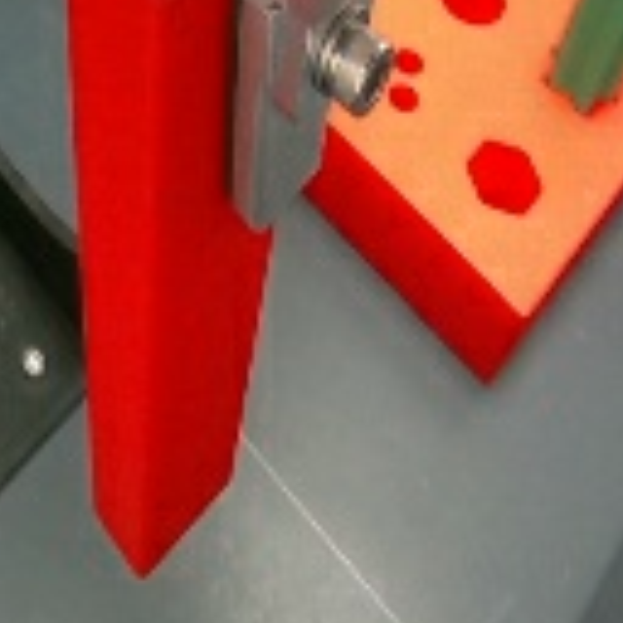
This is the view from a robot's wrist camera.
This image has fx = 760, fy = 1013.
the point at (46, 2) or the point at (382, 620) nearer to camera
The point at (382, 620)

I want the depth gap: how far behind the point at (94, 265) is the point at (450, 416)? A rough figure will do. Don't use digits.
Twenty-two centimetres

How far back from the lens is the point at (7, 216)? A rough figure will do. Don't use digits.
Thirty-six centimetres

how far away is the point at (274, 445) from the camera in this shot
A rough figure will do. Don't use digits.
Thirty-six centimetres

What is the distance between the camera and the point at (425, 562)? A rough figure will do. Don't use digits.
Thirty-five centimetres

